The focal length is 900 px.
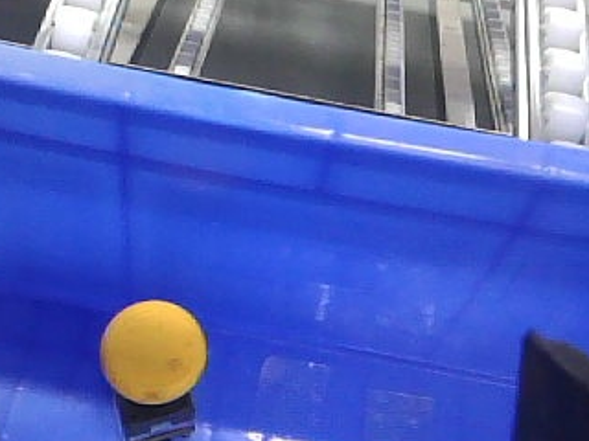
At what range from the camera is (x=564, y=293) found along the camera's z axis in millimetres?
352

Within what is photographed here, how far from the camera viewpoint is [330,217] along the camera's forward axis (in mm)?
327

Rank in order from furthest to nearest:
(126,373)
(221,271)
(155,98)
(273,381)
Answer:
(273,381) → (221,271) → (126,373) → (155,98)

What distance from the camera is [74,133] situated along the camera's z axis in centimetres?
30.3

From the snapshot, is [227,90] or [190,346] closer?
[227,90]

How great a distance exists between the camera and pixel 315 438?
403 millimetres

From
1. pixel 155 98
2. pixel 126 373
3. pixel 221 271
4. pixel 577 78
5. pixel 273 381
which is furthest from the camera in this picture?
pixel 577 78

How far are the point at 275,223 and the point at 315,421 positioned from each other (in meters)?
0.114

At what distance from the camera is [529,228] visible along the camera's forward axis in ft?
1.047

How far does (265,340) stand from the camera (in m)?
0.419

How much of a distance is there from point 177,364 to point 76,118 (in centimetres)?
9.8

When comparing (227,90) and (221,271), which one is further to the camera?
(221,271)

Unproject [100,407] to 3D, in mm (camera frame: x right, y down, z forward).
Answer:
(-85, 82, 399)

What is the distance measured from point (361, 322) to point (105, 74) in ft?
0.540

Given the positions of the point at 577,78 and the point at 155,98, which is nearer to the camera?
the point at 155,98

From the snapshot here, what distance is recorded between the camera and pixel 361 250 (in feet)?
1.127

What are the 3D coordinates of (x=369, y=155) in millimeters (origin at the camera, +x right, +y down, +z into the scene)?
(24, -21, 294)

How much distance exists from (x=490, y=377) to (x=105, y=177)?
0.204 meters

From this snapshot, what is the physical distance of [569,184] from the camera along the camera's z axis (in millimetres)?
296

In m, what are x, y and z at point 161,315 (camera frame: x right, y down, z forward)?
(-0.050, 0.035, 0.337)

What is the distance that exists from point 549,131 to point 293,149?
0.915ft

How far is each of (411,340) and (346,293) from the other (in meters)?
0.048

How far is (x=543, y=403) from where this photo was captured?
109 mm
